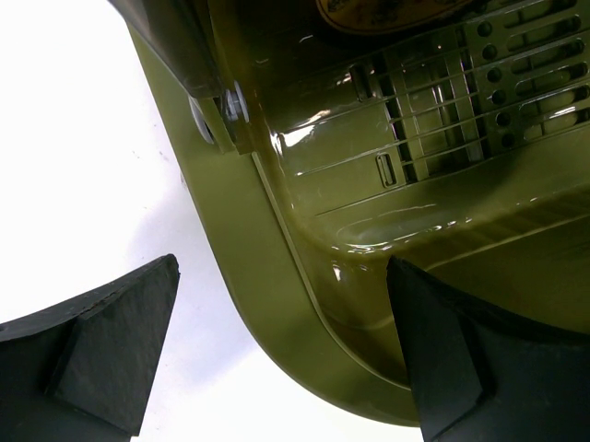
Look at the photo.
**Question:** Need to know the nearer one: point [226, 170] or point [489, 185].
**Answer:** point [226, 170]

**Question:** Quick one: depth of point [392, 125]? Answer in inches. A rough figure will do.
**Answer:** 10

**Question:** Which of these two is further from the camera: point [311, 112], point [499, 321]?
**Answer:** point [311, 112]

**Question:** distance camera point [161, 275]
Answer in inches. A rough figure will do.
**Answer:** 5

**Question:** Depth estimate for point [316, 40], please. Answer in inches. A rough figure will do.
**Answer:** 10

